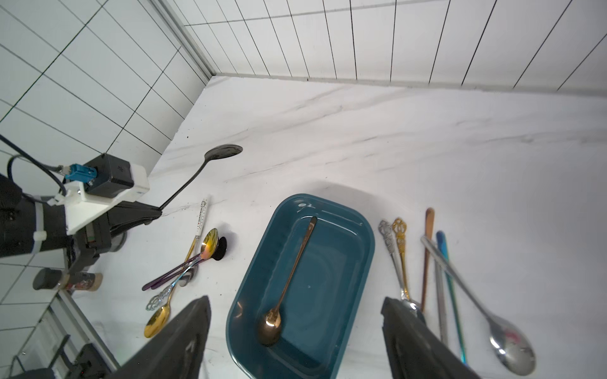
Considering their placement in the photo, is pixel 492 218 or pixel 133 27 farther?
pixel 133 27

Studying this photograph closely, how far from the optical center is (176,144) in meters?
0.648

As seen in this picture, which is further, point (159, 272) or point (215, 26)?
point (215, 26)

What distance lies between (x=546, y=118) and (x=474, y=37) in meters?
0.168

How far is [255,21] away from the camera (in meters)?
0.522

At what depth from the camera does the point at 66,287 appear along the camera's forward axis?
1.516 feet

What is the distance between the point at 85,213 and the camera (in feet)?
0.709

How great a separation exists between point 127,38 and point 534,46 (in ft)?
2.826

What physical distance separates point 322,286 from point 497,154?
0.345 m

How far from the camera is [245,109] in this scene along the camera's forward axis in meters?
0.606

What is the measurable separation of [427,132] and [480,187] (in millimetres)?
125

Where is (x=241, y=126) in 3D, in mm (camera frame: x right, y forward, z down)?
(-146, 582, -160)

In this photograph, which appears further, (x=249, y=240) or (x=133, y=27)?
(x=133, y=27)

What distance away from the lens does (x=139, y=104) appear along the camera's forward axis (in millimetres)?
610

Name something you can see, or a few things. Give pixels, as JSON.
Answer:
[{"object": "slim black metal spoon", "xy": [223, 152]}]

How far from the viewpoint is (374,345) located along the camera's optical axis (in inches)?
11.68

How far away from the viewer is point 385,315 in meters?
0.097

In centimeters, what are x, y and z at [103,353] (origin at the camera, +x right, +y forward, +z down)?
(-38.6, 42.7, 31.0)
